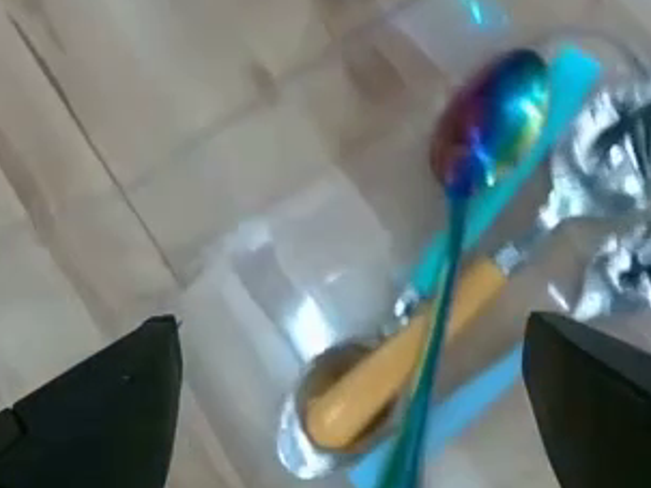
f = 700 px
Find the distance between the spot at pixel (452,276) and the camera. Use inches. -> The camera is 10.7 inches from the spot at pixel (452,276).
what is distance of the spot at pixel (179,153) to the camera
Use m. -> 0.313 metres or so.
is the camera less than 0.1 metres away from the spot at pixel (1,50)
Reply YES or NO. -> NO
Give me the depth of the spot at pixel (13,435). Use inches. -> Roughly 2.7 inches.
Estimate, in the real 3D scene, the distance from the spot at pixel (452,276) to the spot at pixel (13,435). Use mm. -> The distance is about 218 millimetres.
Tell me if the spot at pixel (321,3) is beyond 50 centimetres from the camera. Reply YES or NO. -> NO
